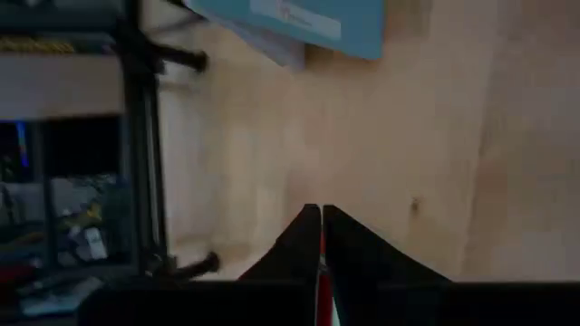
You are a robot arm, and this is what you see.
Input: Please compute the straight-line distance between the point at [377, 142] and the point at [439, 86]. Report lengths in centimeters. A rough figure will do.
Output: approx. 6 centimeters
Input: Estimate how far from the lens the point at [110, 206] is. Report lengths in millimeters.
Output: approx. 2090 millimeters
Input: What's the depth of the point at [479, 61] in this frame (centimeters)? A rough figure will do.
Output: approx. 20 centimeters
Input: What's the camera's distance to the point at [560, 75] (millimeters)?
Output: approx. 177 millimeters
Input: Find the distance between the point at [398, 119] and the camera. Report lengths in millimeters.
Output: approx. 239 millimeters
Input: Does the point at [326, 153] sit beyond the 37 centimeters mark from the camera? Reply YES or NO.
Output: NO
